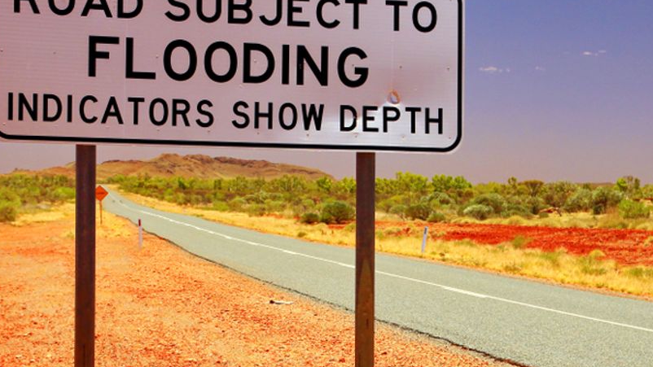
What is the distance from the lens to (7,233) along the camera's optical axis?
3595 centimetres

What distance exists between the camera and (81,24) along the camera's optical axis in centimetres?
316

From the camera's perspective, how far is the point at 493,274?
17858 mm

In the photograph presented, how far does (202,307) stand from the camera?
11.7 meters

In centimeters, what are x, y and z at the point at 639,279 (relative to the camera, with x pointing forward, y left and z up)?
(1685, -731, -225)

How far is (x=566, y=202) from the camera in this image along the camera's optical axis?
53.1 meters

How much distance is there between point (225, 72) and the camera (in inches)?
128

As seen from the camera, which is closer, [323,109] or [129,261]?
[323,109]

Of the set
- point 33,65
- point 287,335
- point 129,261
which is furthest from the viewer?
point 129,261

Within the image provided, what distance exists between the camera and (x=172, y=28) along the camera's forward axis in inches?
127

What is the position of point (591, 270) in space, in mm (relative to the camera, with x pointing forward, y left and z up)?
(18613, -6781, -2233)

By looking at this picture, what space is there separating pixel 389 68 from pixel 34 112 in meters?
1.45

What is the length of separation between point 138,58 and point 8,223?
45064mm

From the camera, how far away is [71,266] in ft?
61.7

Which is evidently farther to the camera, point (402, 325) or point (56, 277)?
point (56, 277)

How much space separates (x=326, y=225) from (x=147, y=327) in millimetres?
33369

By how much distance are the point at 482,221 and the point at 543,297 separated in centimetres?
3265

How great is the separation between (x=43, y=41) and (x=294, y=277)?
1291 centimetres

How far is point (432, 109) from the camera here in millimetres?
3230

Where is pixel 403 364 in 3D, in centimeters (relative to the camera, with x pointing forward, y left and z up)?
(767, -79, -186)

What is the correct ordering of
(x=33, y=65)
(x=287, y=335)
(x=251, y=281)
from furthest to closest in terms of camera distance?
(x=251, y=281), (x=287, y=335), (x=33, y=65)

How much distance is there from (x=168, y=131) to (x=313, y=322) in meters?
7.38

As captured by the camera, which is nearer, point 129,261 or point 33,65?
point 33,65
